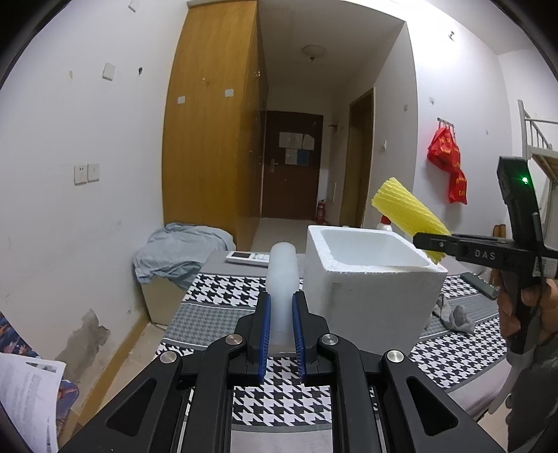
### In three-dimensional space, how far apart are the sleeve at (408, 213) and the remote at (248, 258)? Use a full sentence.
The sleeve at (408, 213) and the remote at (248, 258) sit about 44.4 centimeters from each other.

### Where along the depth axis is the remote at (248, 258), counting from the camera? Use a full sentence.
In this image, the depth of the remote at (248, 258) is roughly 58.1 centimeters.

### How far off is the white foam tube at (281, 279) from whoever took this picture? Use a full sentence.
From the viewpoint of this photo, the white foam tube at (281, 279) is 13.7 centimeters away.

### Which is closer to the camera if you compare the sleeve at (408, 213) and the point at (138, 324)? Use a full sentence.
Between the sleeve at (408, 213) and the point at (138, 324), the one closer to the camera is the sleeve at (408, 213).

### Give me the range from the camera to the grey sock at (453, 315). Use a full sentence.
The distance between the lens and the grey sock at (453, 315) is 31.6 centimeters.

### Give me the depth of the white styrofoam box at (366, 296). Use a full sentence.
From the viewpoint of this photo, the white styrofoam box at (366, 296) is 22.4 centimeters away.

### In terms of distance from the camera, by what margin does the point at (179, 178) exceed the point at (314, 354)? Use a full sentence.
Taking the point at (314, 354) as the reference, the point at (179, 178) is farther away by 132.5 centimeters.

